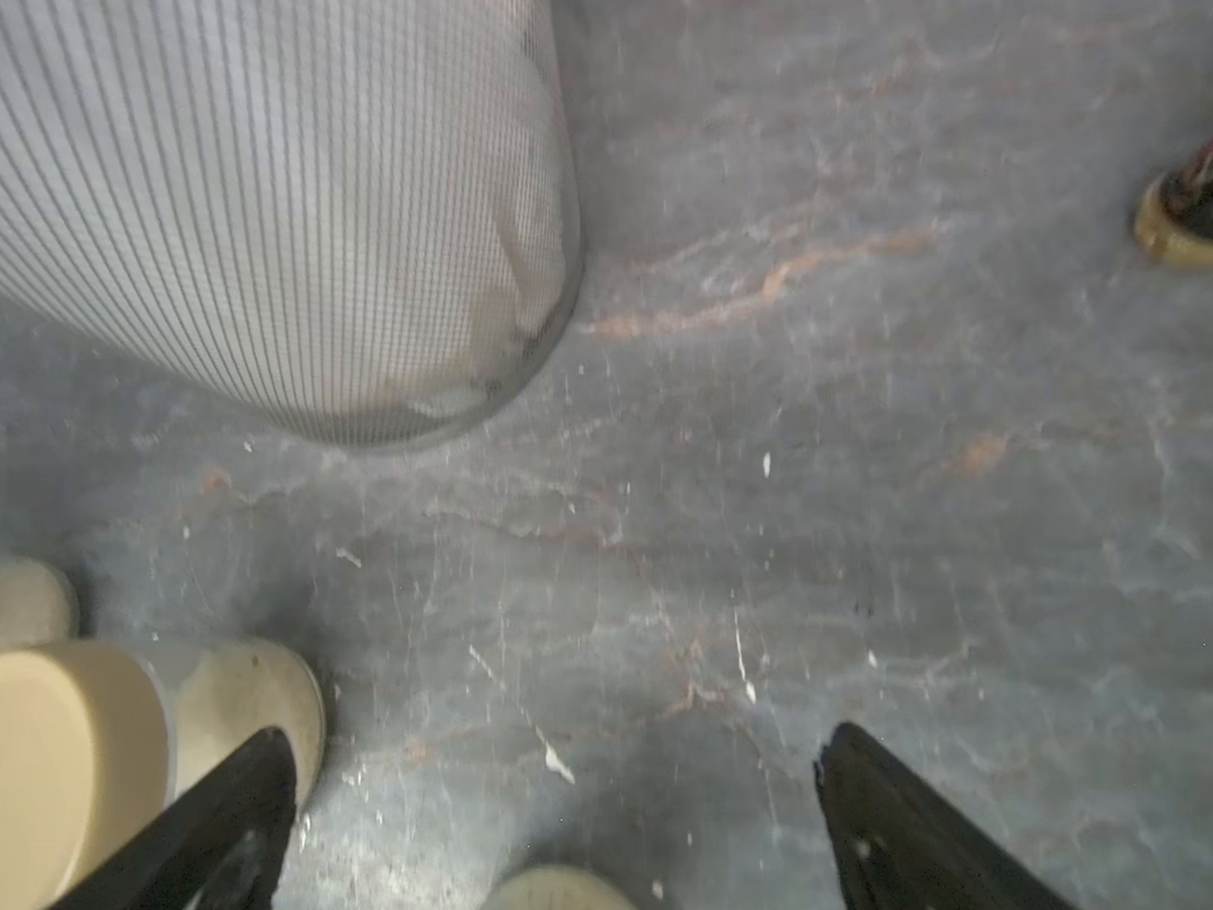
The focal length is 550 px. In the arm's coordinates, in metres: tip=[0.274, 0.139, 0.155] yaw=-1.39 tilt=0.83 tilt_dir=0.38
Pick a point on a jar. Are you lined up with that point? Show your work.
Jar: at (16, 776)
Going straight down, the gripper lands at: (637, 695)
Offset right in the image: about -0.168 m
Offset up in the image: about -0.017 m
Image right, in the arm's axes = (cos(yaw), sin(yaw)) = (cos(-1.39), sin(-1.39)) = (0.180, -0.984)
Image up, in the arm's axes = (-sin(yaw), cos(yaw)) = (0.984, 0.180)
Move = offset right * image right + offset up * image up = -0.168 * (0.180, -0.984) + (-0.017) * (0.984, 0.180) = (-0.047, 0.162) m
Target = tip + move = (0.274, 0.139) + (-0.047, 0.162) = (0.227, 0.301) m
Length of the move = sqrt((-0.047)^2 + 0.162^2) = 0.169 m
Lined up (within 0.02 m)? 0.169 >= 0.02, so no
